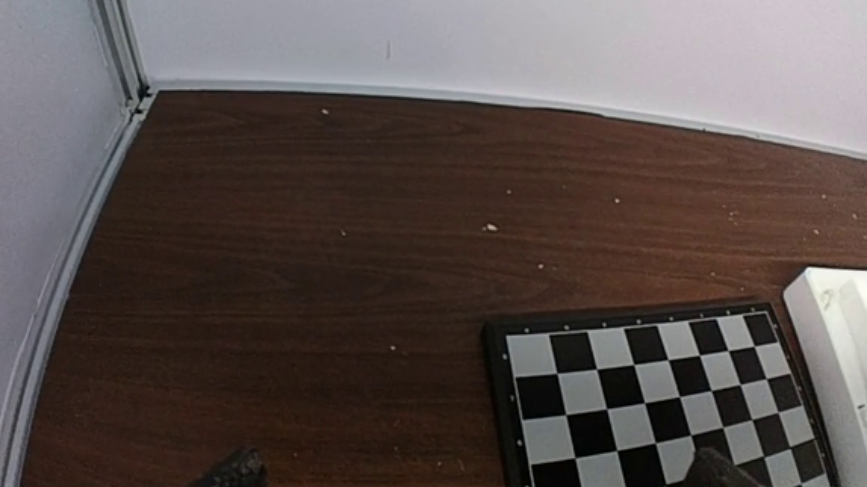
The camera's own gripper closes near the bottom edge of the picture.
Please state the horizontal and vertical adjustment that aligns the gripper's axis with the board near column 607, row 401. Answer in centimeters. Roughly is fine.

9 centimetres right, 17 centimetres down

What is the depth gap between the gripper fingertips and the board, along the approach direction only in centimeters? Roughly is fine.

19 centimetres

